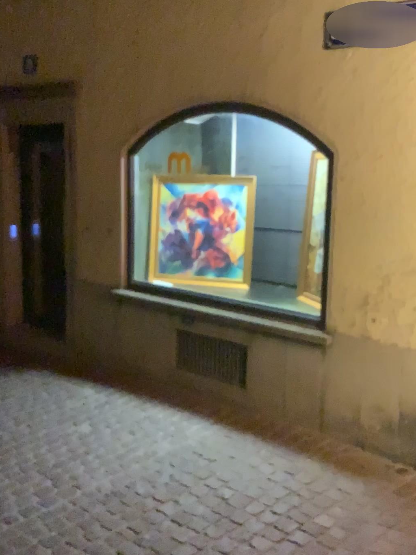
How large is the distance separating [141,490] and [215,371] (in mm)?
1388

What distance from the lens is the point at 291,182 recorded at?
4.26 meters

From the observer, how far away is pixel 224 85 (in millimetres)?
4433

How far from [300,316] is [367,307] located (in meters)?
0.51

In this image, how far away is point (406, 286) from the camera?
12.1 ft

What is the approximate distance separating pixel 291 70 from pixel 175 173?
1252mm

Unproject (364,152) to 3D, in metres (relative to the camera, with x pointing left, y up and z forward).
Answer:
(-0.91, 0.73, 3.78)

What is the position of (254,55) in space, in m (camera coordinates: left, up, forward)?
(-0.30, 1.46, 4.23)

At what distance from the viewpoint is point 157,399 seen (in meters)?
5.04

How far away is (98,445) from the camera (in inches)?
162

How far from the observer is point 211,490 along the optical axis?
3500mm

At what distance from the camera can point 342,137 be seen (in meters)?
3.87

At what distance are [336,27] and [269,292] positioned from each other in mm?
1957

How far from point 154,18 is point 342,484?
3.44m

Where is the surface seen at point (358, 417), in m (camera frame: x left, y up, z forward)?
(-0.92, -0.86, 4.02)

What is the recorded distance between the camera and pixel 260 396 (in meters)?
4.52

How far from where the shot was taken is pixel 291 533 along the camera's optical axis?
3.09 meters

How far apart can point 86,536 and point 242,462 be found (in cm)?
102
